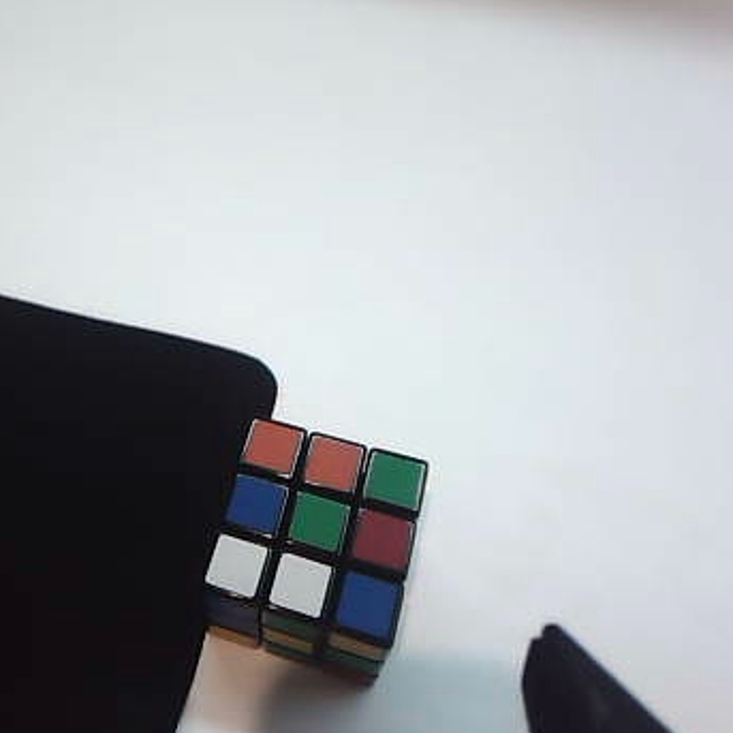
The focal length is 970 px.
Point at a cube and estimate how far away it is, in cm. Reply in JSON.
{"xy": [317, 535], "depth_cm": 28.5}
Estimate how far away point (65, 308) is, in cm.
39.7
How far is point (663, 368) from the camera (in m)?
0.38
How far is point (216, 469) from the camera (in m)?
0.35
